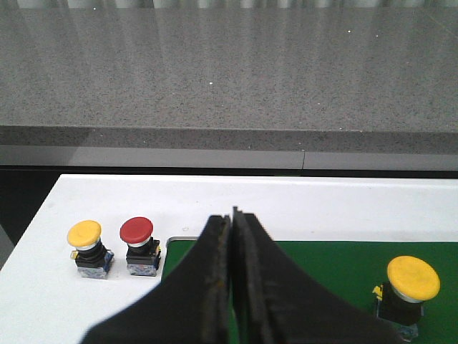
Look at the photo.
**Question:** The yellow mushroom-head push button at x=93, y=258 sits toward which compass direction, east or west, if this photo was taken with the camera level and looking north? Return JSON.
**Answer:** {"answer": "west"}

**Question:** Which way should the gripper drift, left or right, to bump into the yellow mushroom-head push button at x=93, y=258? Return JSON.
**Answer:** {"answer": "left"}

